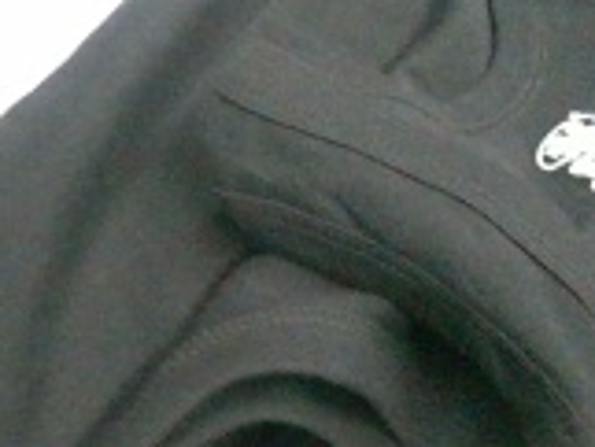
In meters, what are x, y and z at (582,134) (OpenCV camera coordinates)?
(0.075, -0.023, 0.219)

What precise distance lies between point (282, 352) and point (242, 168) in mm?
43

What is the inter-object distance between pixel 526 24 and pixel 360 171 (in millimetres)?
110

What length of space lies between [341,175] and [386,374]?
0.044 m

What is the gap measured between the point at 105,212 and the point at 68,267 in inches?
0.72

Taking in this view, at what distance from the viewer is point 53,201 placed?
203mm

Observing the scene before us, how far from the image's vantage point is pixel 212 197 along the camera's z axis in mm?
214

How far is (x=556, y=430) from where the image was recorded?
15.9cm

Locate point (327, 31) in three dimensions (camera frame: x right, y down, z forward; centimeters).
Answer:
(0.9, -5.9, 25.3)

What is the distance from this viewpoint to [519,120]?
22.6cm

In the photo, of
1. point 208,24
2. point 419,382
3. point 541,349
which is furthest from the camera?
point 208,24

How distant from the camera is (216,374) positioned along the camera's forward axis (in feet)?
0.525

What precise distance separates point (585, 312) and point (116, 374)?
0.341ft

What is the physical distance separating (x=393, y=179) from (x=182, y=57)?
0.308 feet

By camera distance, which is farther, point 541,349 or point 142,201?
point 142,201

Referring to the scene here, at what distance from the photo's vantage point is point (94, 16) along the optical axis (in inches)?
9.47

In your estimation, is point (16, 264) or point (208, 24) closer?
point (16, 264)

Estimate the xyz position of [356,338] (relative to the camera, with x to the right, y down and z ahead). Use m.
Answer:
(0.012, 0.024, 0.168)

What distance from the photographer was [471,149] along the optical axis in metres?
0.175

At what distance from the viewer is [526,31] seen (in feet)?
0.819

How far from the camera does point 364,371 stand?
0.167m

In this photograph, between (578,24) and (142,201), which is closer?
(142,201)

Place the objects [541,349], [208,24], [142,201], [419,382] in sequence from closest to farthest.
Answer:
[541,349]
[419,382]
[142,201]
[208,24]
